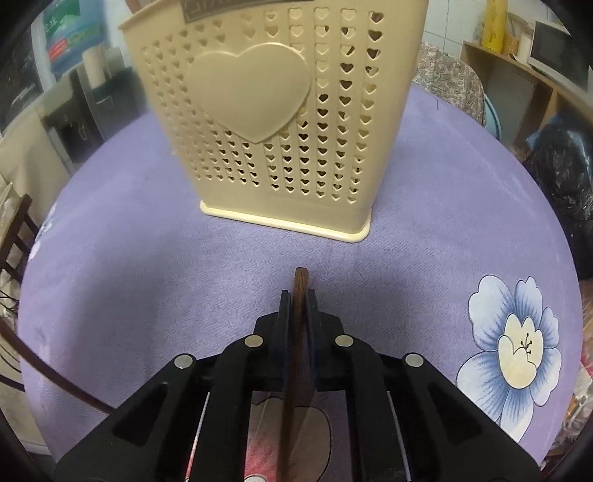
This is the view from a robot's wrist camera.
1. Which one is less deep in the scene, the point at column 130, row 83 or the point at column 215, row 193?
point at column 215, row 193
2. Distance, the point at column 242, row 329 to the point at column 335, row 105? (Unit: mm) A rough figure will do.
121
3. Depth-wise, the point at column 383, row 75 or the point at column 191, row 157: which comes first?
point at column 383, row 75
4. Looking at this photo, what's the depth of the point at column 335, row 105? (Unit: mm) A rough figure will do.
77
